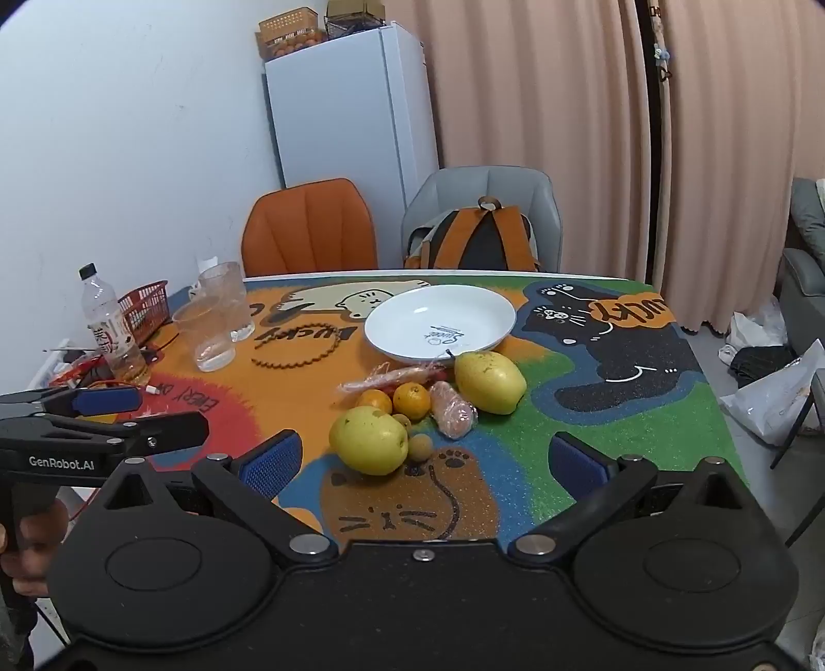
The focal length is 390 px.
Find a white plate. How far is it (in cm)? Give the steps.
Position in the image: (425, 322)
Endpoints: (366, 335), (513, 308)
Size in the image = sqrt((513 - 366)**2 + (335 - 308)**2) = 149 px
True size ~ 20.5 cm
Distance = focal length * true size / size in the image = 390 * 20.5 / 149 = 53.7 cm
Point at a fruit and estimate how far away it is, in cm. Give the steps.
Position in the image: (365, 436)
Endpoints: (338, 417), (400, 465)
Size in the image = sqrt((400 - 338)**2 + (465 - 417)**2) = 78 px
True size ~ 7.1 cm
Distance = focal length * true size / size in the image = 390 * 7.1 / 78 = 35.5 cm
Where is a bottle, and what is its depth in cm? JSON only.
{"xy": [113, 336], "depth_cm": 46.4}
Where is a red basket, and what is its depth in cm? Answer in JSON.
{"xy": [144, 306], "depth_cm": 66.7}
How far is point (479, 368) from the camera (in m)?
0.384
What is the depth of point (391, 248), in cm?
140.5
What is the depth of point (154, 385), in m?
0.524
